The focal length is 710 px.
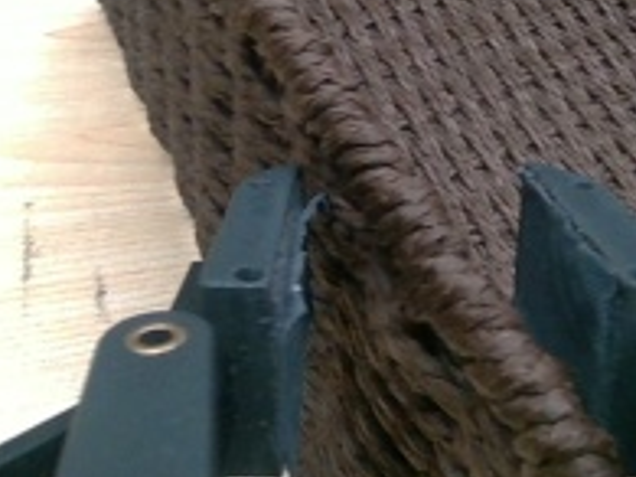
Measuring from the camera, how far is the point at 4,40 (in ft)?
0.885

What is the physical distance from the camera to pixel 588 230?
80 mm

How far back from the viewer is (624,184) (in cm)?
23.2

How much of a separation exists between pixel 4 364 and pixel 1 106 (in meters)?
0.100

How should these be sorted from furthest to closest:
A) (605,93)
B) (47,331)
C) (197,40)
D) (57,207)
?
(605,93) > (57,207) > (47,331) > (197,40)

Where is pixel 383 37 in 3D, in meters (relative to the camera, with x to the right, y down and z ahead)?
(0.025, -0.076, 0.263)

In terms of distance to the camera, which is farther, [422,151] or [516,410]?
[422,151]

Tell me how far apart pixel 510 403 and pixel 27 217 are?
193mm

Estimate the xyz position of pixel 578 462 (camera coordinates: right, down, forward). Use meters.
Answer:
(0.025, 0.021, 0.067)

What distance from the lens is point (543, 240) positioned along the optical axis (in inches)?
3.41

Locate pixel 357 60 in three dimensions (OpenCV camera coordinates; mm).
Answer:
(15, -65, 256)

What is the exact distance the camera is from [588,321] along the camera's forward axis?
0.077 meters

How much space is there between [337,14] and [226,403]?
22.0 cm

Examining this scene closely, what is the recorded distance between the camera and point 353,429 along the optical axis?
11.9 centimetres

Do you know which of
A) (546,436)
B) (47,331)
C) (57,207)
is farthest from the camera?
(57,207)

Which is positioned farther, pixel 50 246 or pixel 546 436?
pixel 50 246

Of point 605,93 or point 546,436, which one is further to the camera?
point 605,93

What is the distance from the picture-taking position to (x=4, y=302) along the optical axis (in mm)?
210

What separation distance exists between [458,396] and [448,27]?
21.5 centimetres

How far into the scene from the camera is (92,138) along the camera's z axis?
24.6cm

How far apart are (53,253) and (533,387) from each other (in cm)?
18.1

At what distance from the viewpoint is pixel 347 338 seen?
0.106 metres

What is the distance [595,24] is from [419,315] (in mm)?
235
